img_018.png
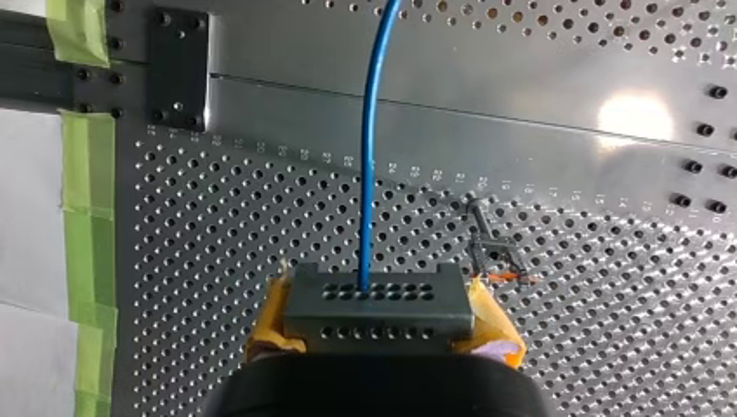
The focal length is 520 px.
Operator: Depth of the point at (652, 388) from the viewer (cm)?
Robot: about 49.7 centimetres
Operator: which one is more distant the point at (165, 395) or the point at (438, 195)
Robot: the point at (165, 395)
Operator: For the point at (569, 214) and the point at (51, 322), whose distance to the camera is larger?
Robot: the point at (51, 322)
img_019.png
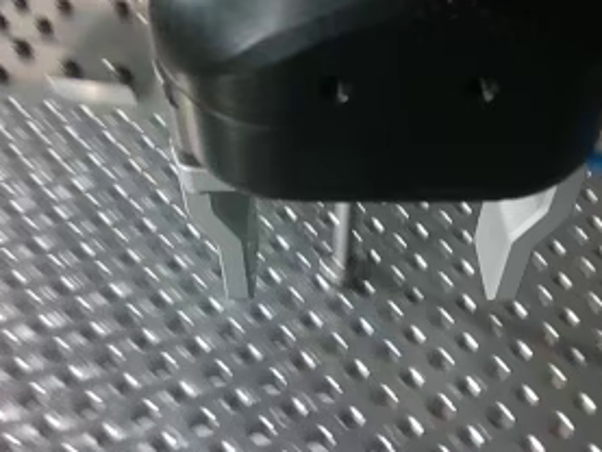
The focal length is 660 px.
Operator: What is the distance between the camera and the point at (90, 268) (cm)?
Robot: about 27.6 centimetres
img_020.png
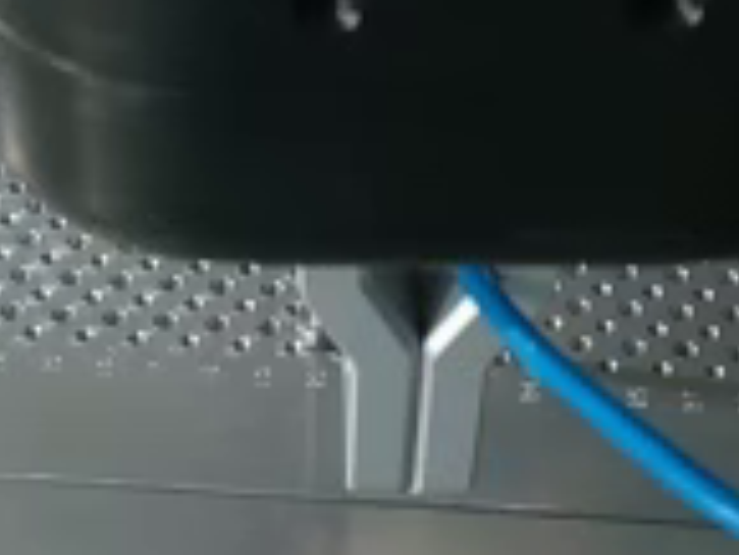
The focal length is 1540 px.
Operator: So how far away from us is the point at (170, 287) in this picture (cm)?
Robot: about 60.7 centimetres
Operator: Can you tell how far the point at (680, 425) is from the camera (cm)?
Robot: about 57.1 centimetres
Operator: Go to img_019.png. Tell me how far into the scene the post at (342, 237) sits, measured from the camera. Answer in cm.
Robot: about 26.1 centimetres
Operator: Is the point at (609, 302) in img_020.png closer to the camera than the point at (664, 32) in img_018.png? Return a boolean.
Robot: false
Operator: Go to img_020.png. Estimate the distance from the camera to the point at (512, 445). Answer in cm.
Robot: about 56.0 centimetres
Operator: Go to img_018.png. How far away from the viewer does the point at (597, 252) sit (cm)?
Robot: about 46.5 centimetres
